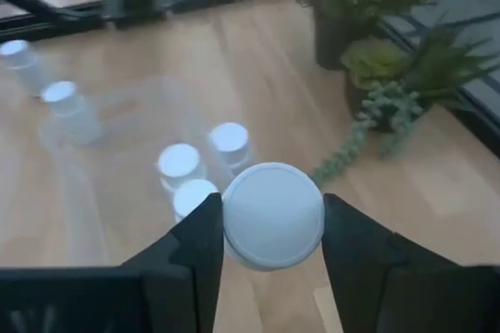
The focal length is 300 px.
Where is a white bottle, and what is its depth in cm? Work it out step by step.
Position in the image: (21, 59)
Endpoints: (15, 73), (36, 56)
Apparent size = √((36 − 15)² + (73 − 56)²) = 27 px
True size ≈ 3.6 cm
Distance from the camera = focal length × true size ÷ apparent size = 300 × 3.6 ÷ 27 = 40.0 cm
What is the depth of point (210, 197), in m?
0.10
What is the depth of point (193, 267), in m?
0.06
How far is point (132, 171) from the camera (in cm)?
34.4
